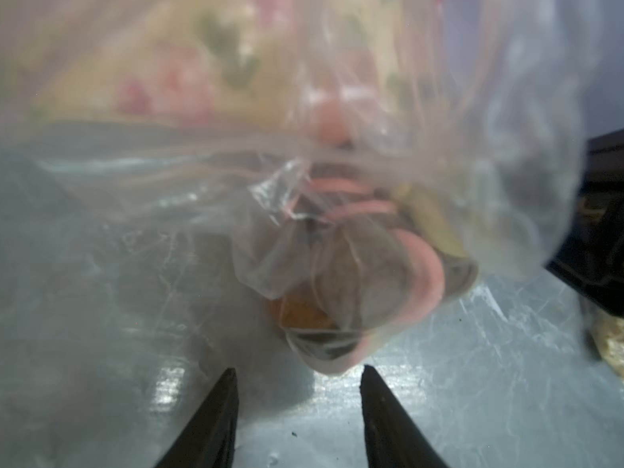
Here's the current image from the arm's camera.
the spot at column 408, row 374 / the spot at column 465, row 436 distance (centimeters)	4.5
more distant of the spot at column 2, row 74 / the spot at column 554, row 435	spot at column 554, row 435
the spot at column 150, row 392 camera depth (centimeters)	10.9
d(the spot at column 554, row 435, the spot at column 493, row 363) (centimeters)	5.6
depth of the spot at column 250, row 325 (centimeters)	12.0
